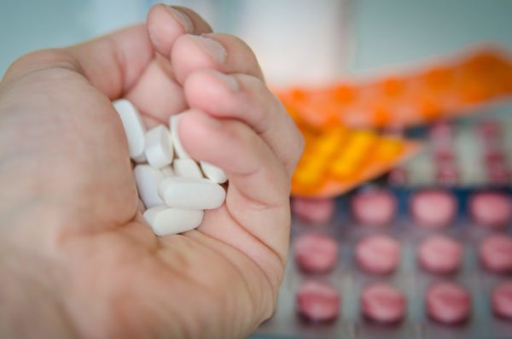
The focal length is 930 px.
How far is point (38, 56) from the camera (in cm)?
25.0
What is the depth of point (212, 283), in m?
0.223
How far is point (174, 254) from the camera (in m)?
0.227
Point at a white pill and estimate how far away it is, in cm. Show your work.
Pixel: (191, 193)
Edge pixels: (158, 189), (225, 195)
Size in pixels = √((225 - 158)² + (195 - 189)²) = 67 px
Real size ≈ 1.7 cm
Depth = focal length · real size / size in pixels = 930 · 1.7 / 67 = 23.6 cm
